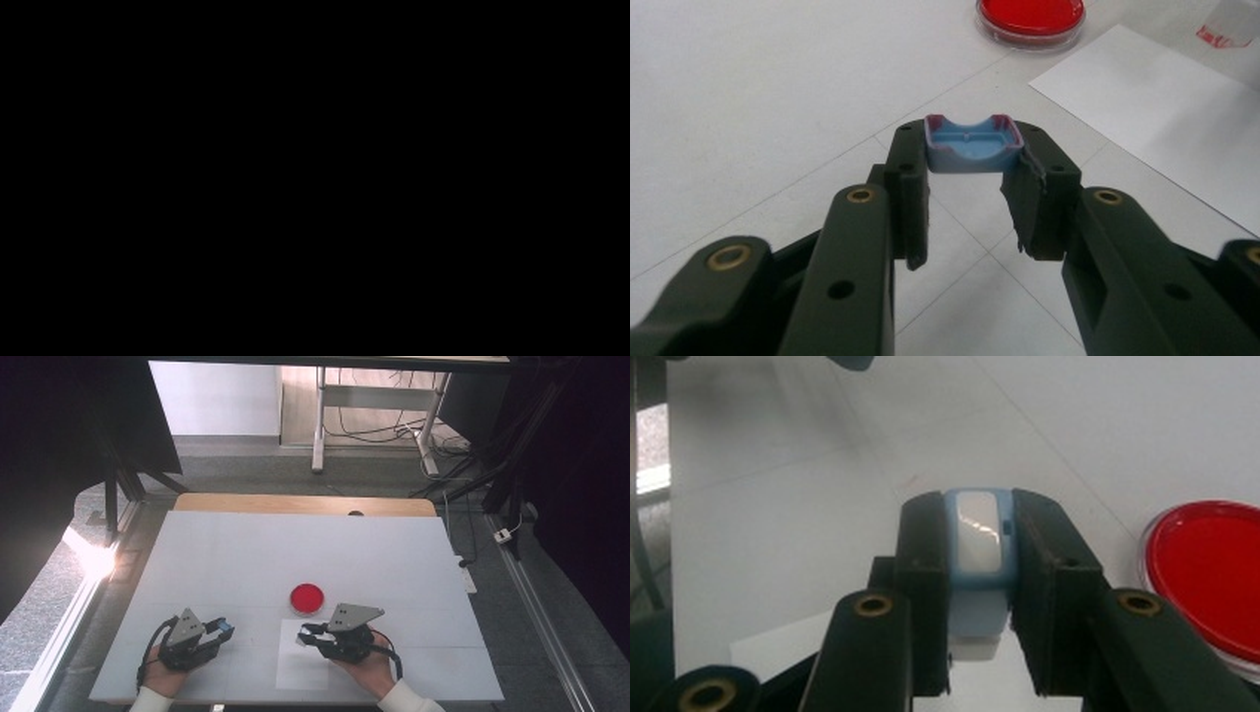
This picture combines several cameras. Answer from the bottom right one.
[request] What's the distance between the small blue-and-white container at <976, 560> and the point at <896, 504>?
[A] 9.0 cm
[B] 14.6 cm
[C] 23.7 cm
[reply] B
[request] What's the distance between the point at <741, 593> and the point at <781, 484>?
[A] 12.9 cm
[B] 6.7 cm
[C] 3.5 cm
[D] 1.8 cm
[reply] B
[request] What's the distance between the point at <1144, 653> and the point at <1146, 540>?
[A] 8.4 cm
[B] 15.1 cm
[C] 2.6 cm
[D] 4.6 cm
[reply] B
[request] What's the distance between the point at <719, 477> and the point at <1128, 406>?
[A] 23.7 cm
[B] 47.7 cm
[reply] A
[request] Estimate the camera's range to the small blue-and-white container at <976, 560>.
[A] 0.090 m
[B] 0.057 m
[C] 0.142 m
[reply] A
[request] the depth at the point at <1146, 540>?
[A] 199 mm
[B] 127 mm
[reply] A
